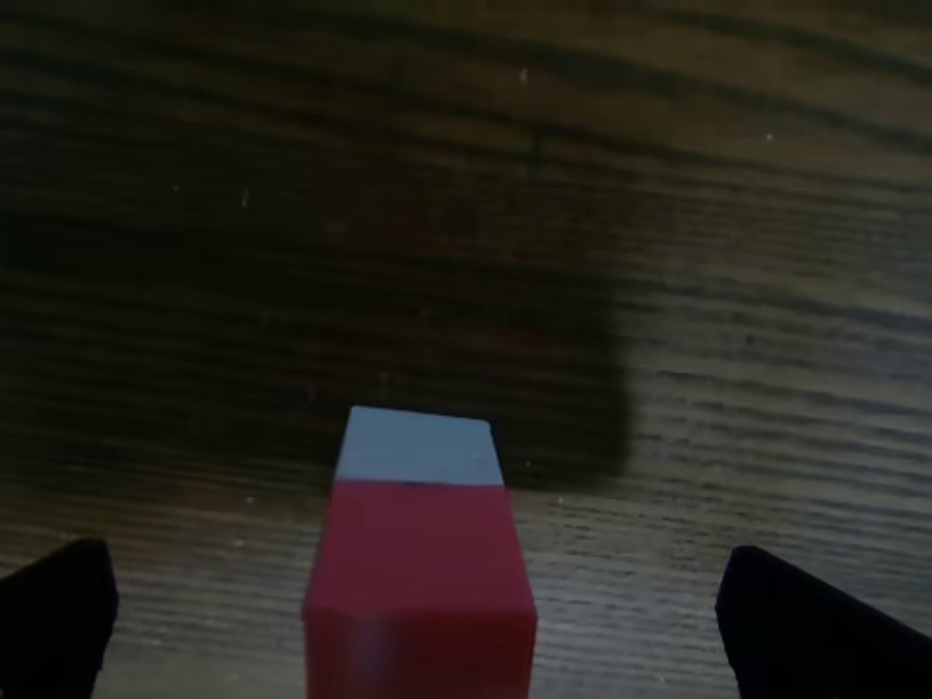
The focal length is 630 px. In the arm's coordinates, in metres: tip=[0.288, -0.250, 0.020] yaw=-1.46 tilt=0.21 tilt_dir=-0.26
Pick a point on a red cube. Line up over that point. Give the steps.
Red cube: at (418, 571)
Spot straight below the gripper: (407, 497)
Gap right in the image ~ 0.000 m
Gap up in the image ~ 0.017 m (measured parallel to the ground, though from here the point appears below the landing spot)
Image right, in the arm's axes = (cos(yaw), sin(yaw)) = (cos(-1.46), sin(-1.46)) = (0.111, -0.994)
Image up, in the arm's axes = (-sin(yaw), cos(yaw)) = (0.994, 0.111)
Move = gap right * image right + gap up * image up = 0.000 * (0.111, -0.994) + 0.017 * (0.994, 0.111) = (0.017, 0.002) m
Goal = tip + move = (0.288, -0.250) + (0.017, 0.002) = (0.305, -0.248) m
Distance to move = sqrt(0.017**2 + 0.002**2) = 0.017 m
Already lined up (within 0.02 m)? 0.017 < 0.02, so yes
